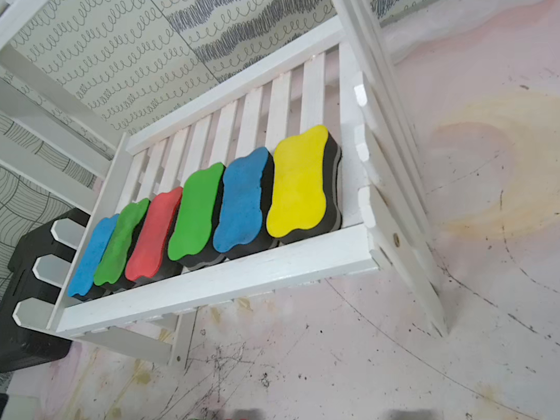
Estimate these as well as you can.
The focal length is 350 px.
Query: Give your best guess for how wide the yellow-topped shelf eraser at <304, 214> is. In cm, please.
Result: About 3.8 cm across.
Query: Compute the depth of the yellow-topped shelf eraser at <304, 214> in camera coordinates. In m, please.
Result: 0.188 m or so.
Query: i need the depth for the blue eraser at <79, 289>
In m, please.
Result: Depth: 0.280 m.
